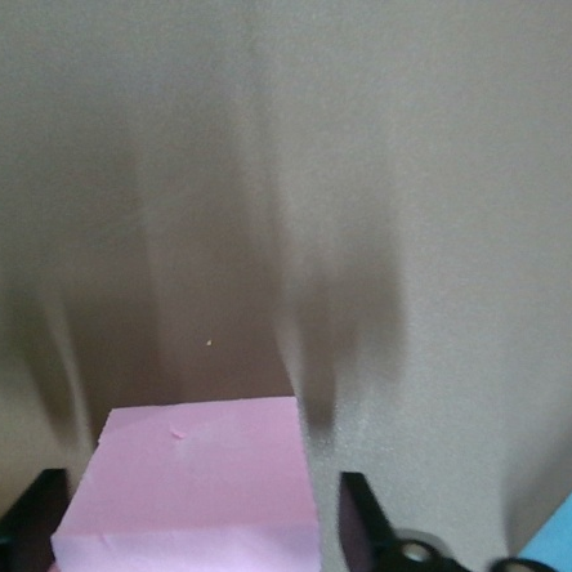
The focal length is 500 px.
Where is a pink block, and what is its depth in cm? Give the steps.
Position in the image: (188, 522)
Endpoints: (66, 513), (315, 507)
Size in pixels = √((315 − 66)² + (513 − 507)²) = 249 px
Real size ≈ 5.8 cm
Distance = focal length × real size / size in pixels = 500 × 5.8 / 249 = 11.6 cm
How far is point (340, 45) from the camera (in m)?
0.13
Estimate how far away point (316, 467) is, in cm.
17.1
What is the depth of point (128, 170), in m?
0.14
